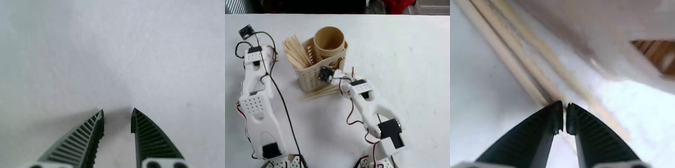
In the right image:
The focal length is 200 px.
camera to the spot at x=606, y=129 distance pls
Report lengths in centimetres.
Its depth is about 11 centimetres.
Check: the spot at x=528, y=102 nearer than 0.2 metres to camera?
Yes.
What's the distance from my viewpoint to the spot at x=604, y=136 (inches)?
Close to 4 inches.
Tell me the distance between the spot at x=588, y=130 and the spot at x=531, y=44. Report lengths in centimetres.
About 7 centimetres apart.
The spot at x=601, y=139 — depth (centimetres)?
Roughly 10 centimetres.
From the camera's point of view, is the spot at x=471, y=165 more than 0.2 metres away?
No.
